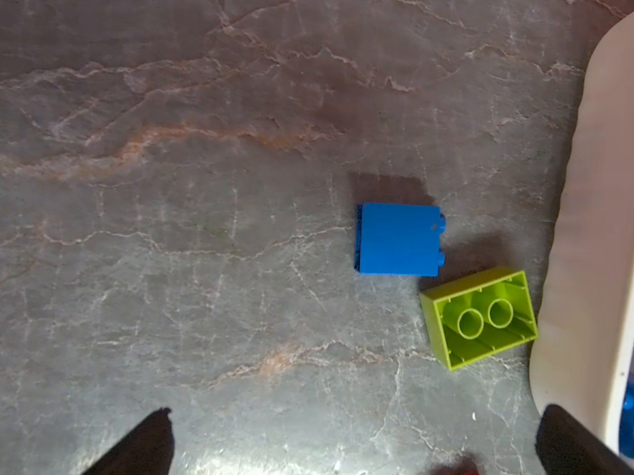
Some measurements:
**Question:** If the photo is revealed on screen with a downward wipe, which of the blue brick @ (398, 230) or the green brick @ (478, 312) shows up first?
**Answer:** the blue brick

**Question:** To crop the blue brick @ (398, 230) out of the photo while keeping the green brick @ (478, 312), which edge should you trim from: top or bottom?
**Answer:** top

